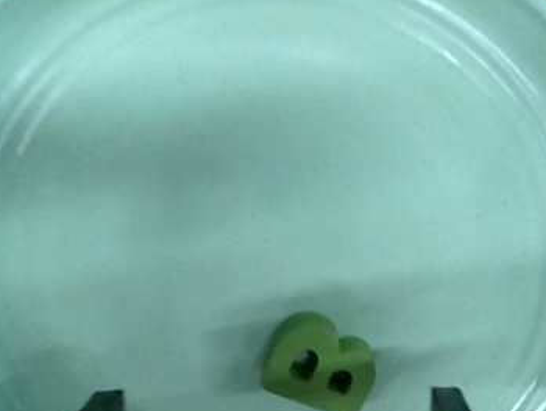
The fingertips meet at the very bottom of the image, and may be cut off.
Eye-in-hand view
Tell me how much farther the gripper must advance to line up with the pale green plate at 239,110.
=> 0.2 inches
